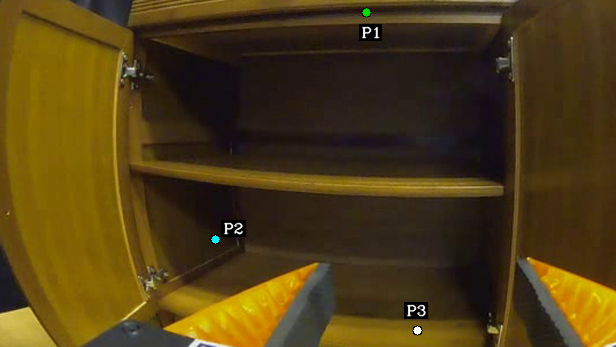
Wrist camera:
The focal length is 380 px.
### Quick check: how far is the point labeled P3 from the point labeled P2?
About 46.6 cm, straight-line.

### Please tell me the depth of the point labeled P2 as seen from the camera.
I'd estimate 78.6 cm.

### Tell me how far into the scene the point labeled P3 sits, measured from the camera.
49.7 cm from the camera.

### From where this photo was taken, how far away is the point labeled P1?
Estimated at 39.9 cm.

